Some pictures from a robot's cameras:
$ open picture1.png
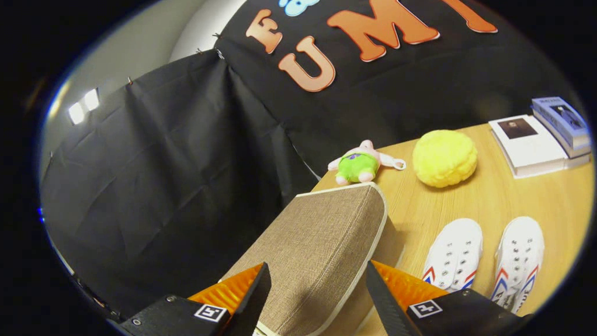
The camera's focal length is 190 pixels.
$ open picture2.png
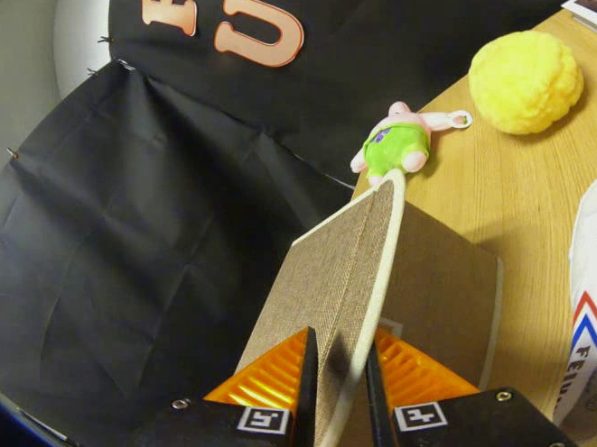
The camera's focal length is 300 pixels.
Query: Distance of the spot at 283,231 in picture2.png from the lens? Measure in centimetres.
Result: Roughly 107.4 centimetres
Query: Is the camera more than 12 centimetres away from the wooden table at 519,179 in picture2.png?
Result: Yes
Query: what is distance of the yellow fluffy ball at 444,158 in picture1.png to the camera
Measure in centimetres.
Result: Roughly 30.2 centimetres
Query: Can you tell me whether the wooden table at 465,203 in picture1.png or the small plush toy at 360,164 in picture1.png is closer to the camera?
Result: The wooden table
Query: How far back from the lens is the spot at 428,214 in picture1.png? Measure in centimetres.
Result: Roughly 31.8 centimetres
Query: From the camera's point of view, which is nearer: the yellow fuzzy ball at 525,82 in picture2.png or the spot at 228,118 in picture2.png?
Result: The yellow fuzzy ball at 525,82 in picture2.png
